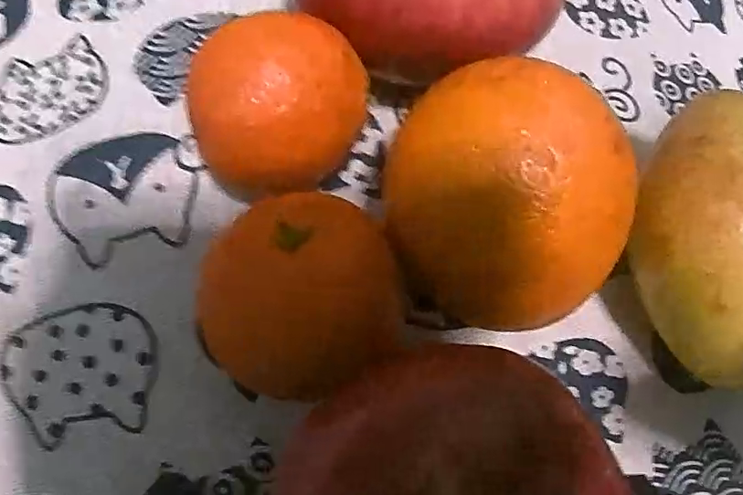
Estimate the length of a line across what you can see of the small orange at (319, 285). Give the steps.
Real size ≈ 4.2 cm
Endpoints: (201, 334), (393, 255)
Size in pixels = sqrt((393 - 201)^2 + (334 - 255)^2) = 208 px
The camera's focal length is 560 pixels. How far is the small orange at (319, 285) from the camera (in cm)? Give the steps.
Distance = focal length * real size / size in pixels = 560 * 4.2 / 208 = 11.3 cm
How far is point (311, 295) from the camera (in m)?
0.105
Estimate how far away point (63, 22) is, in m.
0.138
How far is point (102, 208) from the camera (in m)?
0.132
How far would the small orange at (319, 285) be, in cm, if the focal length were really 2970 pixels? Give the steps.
Distance = focal length * real size / size in pixels = 2970 * 4.2 / 208 = 60.0 cm
